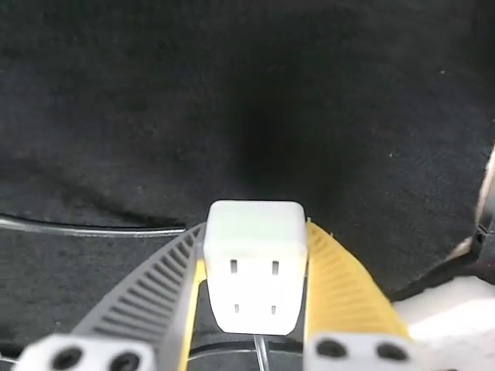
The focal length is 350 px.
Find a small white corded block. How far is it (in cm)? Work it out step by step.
Pixel: (255, 243)
Edges: (206, 268), (305, 268)
Size in the image = 305 − 206 = 99 px
Actual size ≈ 3.1 cm
Distance = focal length × actual size / size in the image = 350 × 3.1 / 99 = 11.0 cm
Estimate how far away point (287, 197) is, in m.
0.143
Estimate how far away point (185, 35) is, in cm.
11.5
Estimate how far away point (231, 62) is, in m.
0.119
